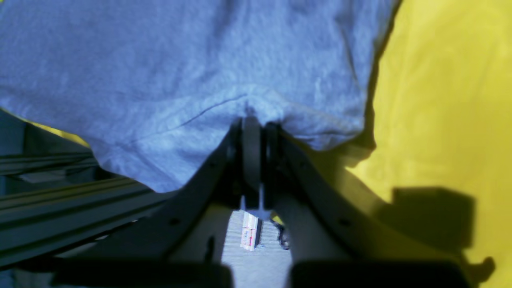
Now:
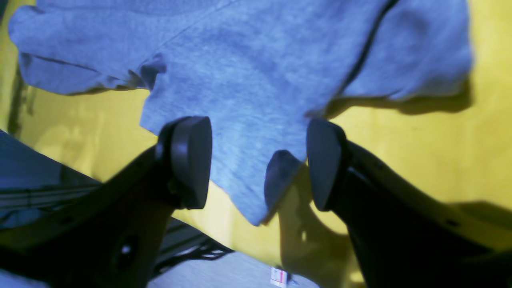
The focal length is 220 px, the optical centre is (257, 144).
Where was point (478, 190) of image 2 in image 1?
[407, 140]
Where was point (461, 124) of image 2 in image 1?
[400, 86]
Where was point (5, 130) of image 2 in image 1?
out of view
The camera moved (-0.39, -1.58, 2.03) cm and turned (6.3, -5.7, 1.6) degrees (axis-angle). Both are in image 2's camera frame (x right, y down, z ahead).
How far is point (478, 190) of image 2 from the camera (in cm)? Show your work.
In image 1: (407, 140)
Lens distortion: small
Without the rotation = (407, 140) rotated by (-6.3, 5.7, -1.6) degrees = (442, 160)
Disparity in x = 442 - 478 = -36 px
Pixels from centre = 442 - 257 = 185 px
Depth = (focal length × move right - pixels from centre × move ahead) / disparity = (220 × (-0.39) - 185 × 2.03) / (-36) = (-85.8 - 375.55) / (-36) = -461.35 / (-36) = 12.8 cm
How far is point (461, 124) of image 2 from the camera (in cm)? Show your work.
In image 1: (400, 86)
Lens distortion: small
Without the rotation = (400, 86) rotated by (-6.3, 5.7, -1.6) degrees = (428, 104)
Disparity in x = 428 - 461 = -33 px
Pixels from centre = 428 - 257 = 171 px
Depth = (focal length × move right - pixels from centre × move ahead) / disparity = (220 × (-0.39) - 171 × 2.03) / (-33) = (-85.8 - 347.13) / (-33) = -432.93 / (-33) = 13.1 cm
